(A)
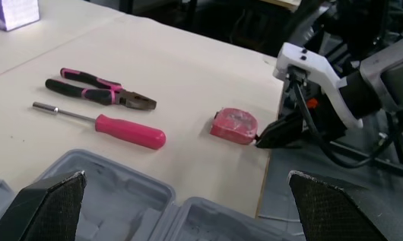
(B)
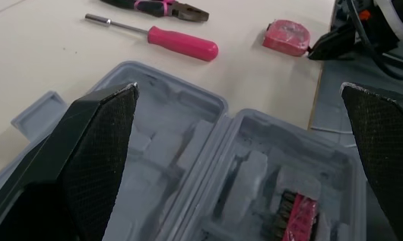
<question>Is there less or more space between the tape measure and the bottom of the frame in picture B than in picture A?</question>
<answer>more</answer>
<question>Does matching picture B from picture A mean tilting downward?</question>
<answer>yes</answer>
